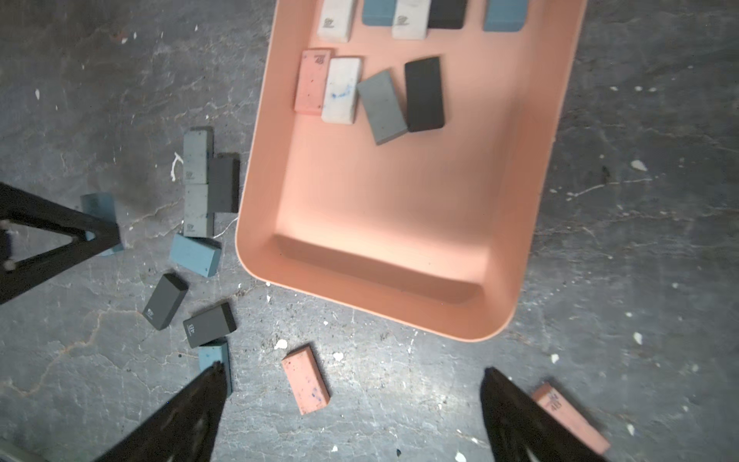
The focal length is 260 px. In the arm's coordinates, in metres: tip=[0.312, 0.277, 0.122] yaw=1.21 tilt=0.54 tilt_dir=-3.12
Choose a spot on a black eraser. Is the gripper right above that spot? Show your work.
Black eraser: pixel (211, 324)
Spot straight below the gripper: (382, 321)
Gap right in the picture ≈ -0.155 m
Gap up in the picture ≈ -0.023 m
Picture right, in the arm's axes = (cos(yaw), sin(yaw)) = (cos(1.21), sin(1.21)) = (0.353, 0.936)
Picture up, in the arm's axes = (-sin(yaw), cos(yaw)) = (-0.936, 0.353)
Move = gap right · picture right + gap up · picture up = -0.155 · (0.353, 0.936) + (-0.023) · (-0.936, 0.353) = (-0.033, -0.153) m
Goal = tip + move = (0.312, 0.277) + (-0.033, -0.153) = (0.279, 0.124) m
Length of the move = √((-0.033)² + (-0.153)²) = 0.157 m
Lined up (within 0.02 m)? 0.157 ≥ 0.02, so no
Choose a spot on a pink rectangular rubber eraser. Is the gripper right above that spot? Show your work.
Pink rectangular rubber eraser: pixel (314, 61)
Spot straight below the gripper: (382, 321)
Gap right in the picture ≈ -0.057 m
Gap up in the picture ≈ 0.179 m
Picture right, in the arm's axes = (cos(yaw), sin(yaw)) = (cos(1.21), sin(1.21)) = (0.353, 0.936)
Picture up, in the arm's axes = (-sin(yaw), cos(yaw)) = (-0.936, 0.353)
Move = gap right · picture right + gap up · picture up = -0.057 · (0.353, 0.936) + 0.179 · (-0.936, 0.353) = (-0.188, 0.010) m
Goal = tip + move = (0.312, 0.277) + (-0.188, 0.010) = (0.124, 0.287) m
Length of the move = √((-0.188)² + 0.010²) = 0.188 m
Lined up (within 0.02 m)? 0.188 ≥ 0.02, so no
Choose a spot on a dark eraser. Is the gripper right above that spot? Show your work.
Dark eraser: pixel (424, 69)
Spot straight below the gripper: (382, 321)
Gap right in the picture ≈ 0.028 m
Gap up in the picture ≈ 0.162 m
Picture right, in the arm's axes = (cos(yaw), sin(yaw)) = (cos(1.21), sin(1.21)) = (0.353, 0.936)
Picture up, in the arm's axes = (-sin(yaw), cos(yaw)) = (-0.936, 0.353)
Move = gap right · picture right + gap up · picture up = 0.028 · (0.353, 0.936) + 0.162 · (-0.936, 0.353) = (-0.142, 0.083) m
Goal = tip + move = (0.312, 0.277) + (-0.142, 0.083) = (0.170, 0.360) m
Length of the move = √((-0.142)² + 0.083²) = 0.164 m
Lined up (within 0.02 m)? 0.164 ≥ 0.02, so no
